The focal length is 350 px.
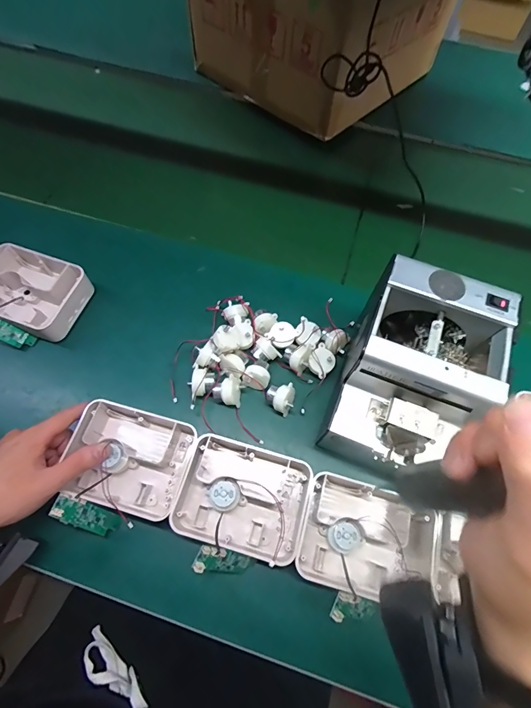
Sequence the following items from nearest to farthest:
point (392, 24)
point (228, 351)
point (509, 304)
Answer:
point (509, 304), point (228, 351), point (392, 24)

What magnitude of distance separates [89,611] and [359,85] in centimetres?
74.3

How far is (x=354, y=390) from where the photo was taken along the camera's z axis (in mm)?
362

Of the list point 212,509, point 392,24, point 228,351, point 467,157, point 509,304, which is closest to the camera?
point 509,304

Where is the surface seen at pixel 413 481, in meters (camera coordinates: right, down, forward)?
(0.101, 0.087, 0.243)

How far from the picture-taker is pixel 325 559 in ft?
1.216

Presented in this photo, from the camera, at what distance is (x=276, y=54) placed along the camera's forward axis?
1.942 ft

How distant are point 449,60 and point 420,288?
0.716 meters

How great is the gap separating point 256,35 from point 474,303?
0.593 meters

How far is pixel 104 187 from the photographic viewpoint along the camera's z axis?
1124 millimetres

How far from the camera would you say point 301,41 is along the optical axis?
555 mm

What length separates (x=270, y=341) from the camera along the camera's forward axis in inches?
17.40

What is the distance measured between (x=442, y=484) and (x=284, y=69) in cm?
69.3

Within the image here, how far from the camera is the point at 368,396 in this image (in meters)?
0.361

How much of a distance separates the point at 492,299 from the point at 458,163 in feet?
1.712

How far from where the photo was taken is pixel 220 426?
1.430 ft

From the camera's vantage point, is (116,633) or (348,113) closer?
(116,633)

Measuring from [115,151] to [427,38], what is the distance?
2.474 feet

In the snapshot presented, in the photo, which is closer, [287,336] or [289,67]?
[287,336]

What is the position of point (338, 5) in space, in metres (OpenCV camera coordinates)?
(0.101, -0.478, 0.486)

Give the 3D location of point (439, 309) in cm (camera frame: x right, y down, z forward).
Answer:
(17.1, -4.4, 34.7)

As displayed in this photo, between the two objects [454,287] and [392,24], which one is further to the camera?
[392,24]

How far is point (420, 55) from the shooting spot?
28.04 inches
